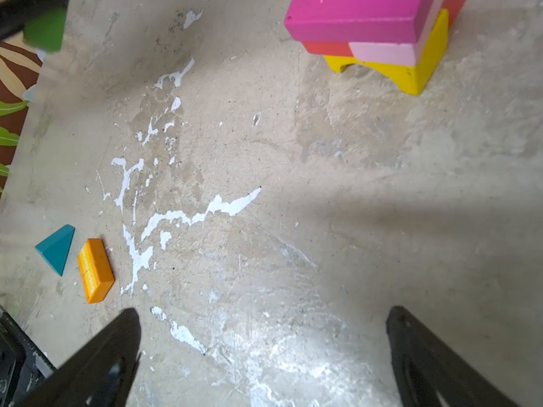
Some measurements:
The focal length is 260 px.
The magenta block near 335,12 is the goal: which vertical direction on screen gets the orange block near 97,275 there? up
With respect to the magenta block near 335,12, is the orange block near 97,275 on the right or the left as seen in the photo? left
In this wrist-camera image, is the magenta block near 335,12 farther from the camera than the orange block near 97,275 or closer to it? closer
